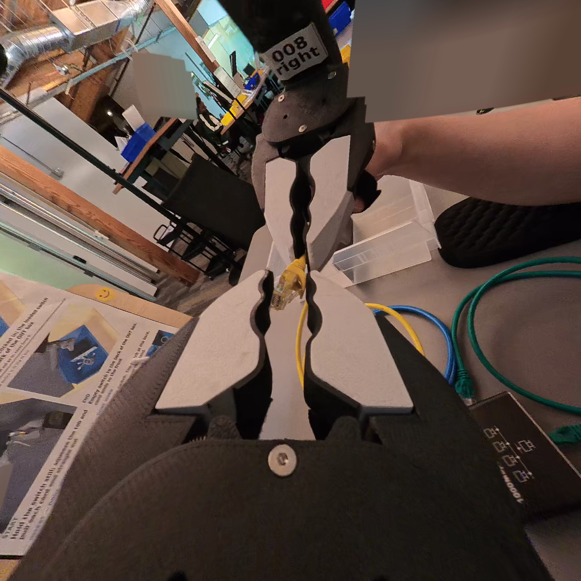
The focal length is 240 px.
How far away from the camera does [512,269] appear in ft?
0.929

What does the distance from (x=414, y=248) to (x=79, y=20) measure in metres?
5.583

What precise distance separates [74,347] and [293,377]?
1.095ft

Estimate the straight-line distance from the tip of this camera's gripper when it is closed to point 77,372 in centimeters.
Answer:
37.4

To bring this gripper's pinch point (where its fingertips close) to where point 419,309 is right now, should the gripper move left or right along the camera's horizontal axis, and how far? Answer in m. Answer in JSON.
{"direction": "right", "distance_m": 0.181}

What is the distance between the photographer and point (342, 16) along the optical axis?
6.135 ft

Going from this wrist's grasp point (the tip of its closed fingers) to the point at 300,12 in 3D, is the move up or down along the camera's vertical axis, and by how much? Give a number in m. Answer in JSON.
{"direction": "up", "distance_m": 0.146}

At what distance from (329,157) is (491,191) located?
254mm

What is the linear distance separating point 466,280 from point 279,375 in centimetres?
34.0

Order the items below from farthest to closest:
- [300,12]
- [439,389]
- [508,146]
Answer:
[508,146] > [300,12] > [439,389]

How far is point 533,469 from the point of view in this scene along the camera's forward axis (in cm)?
19.7

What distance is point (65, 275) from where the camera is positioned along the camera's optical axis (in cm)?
354.8

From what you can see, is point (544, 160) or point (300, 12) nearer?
point (300, 12)

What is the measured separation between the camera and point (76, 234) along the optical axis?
12.590 feet

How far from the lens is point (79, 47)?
3.435 m

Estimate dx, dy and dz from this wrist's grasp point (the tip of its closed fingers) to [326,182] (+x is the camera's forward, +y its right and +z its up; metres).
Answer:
(0.012, 0.024, 0.060)

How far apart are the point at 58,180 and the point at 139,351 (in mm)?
5415

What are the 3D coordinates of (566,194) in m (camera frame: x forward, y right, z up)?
(0.279, 0.315, 0.110)

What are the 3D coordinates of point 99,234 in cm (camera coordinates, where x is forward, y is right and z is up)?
(252.7, -198.1, 57.9)

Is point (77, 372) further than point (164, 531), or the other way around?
point (77, 372)

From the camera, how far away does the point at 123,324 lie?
1.284ft

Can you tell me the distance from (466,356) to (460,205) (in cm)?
23.7

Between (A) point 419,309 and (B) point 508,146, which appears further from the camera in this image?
(A) point 419,309

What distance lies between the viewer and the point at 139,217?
469.0 cm

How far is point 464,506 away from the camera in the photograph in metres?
0.044

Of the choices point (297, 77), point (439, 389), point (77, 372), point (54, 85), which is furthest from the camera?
point (54, 85)

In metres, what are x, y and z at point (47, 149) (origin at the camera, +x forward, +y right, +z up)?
(4.022, -4.016, 2.334)
